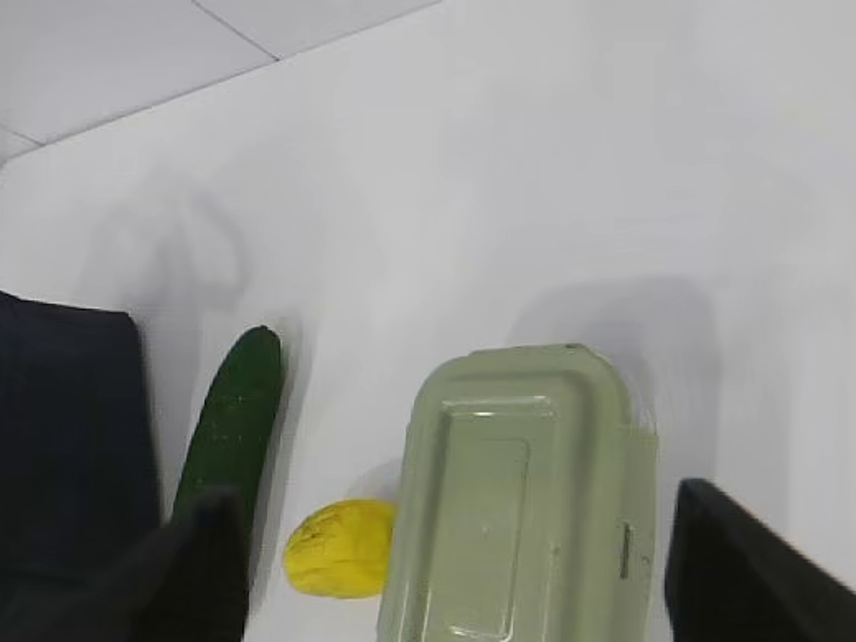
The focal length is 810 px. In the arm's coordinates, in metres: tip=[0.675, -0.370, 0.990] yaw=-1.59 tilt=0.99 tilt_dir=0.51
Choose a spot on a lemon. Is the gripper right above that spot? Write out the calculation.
Lemon: at (335, 557)
Spot straight below the gripper: (816, 621)
Error right in the image: about -0.194 m
Error up in the image: about 0.036 m
Image right, in the arm's axes = (cos(yaw), sin(yaw)) = (cos(-1.59), sin(-1.59)) = (-0.019, -1.000)
Image up, in the arm's axes = (-sin(yaw), cos(yaw)) = (1.000, -0.019)
Move = error right * image right + error up * image up = -0.194 * (-0.019, -1.000) + 0.036 * (1.000, -0.019) = (0.040, 0.193) m
New position = tip + move = (0.675, -0.370) + (0.040, 0.193) = (0.715, -0.177) m
Distance to move = sqrt(0.040^2 + 0.193^2) = 0.197 m
Lined up (within 0.02 m)? 0.197 >= 0.02, so no
